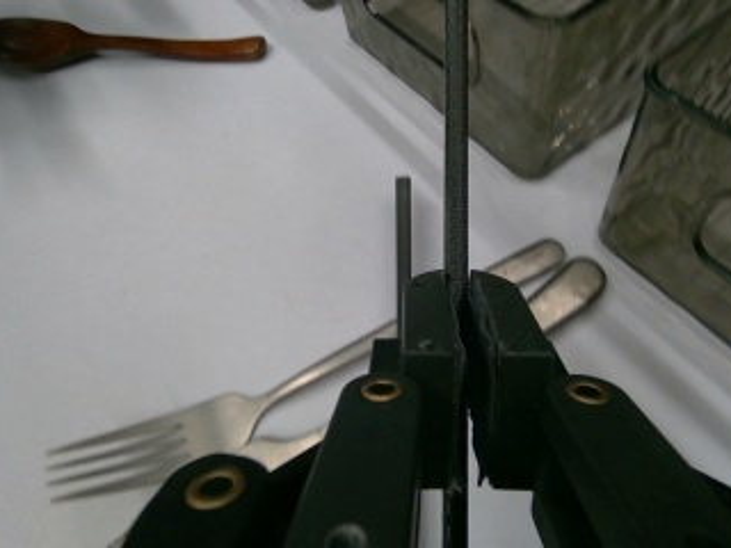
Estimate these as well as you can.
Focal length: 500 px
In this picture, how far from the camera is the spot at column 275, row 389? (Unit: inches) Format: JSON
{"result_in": 7.3}
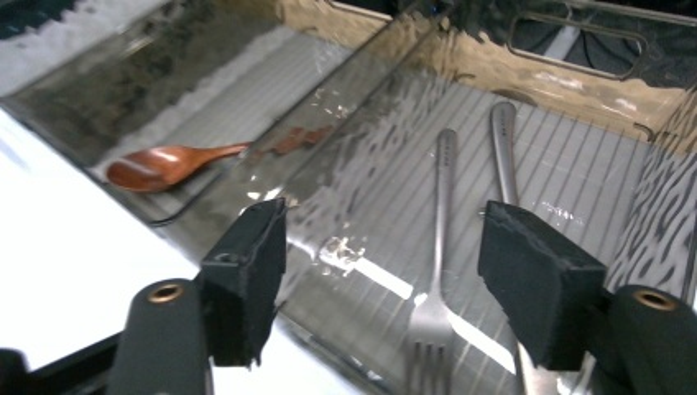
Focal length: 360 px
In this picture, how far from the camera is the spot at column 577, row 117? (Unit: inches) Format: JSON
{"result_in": 10.7}
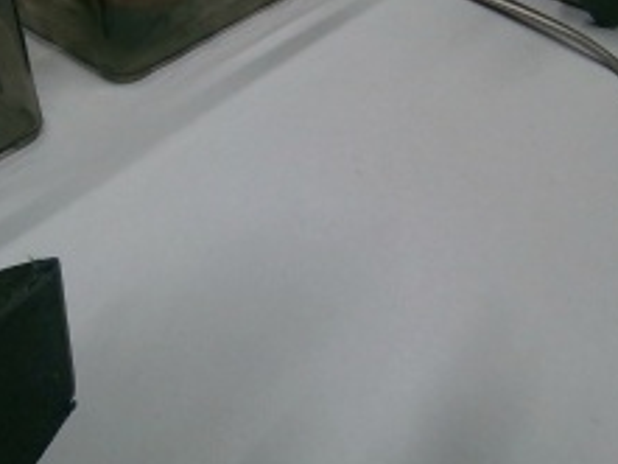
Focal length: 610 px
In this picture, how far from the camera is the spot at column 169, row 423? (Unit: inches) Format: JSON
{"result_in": 5.6}
